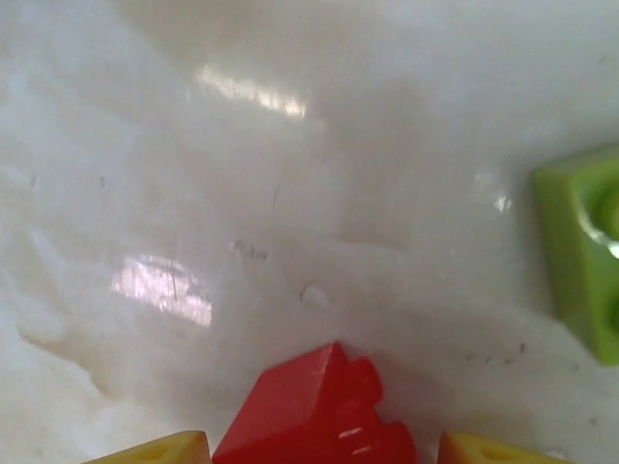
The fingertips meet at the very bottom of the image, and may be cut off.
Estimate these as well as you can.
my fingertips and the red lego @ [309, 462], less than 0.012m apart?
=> no
